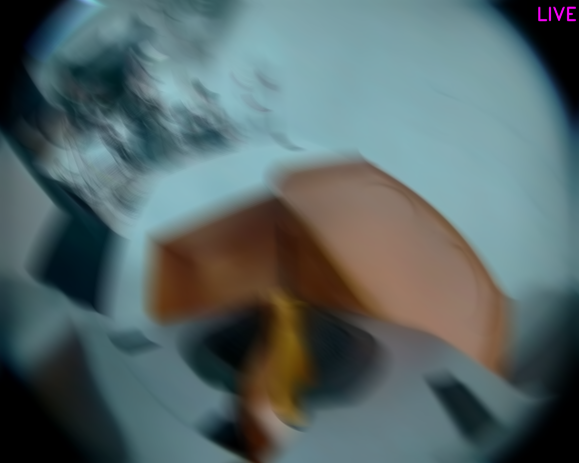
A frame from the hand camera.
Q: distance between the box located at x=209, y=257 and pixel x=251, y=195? ~133 mm
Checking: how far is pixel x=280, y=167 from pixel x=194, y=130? ~4340 mm
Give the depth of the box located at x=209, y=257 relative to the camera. ~171 mm
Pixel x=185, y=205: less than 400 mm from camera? yes
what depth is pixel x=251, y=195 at ~245 mm
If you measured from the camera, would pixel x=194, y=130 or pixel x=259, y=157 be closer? pixel x=259, y=157
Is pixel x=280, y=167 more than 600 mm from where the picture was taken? no
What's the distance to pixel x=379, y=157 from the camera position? ~470 mm
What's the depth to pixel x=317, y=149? ~404 mm
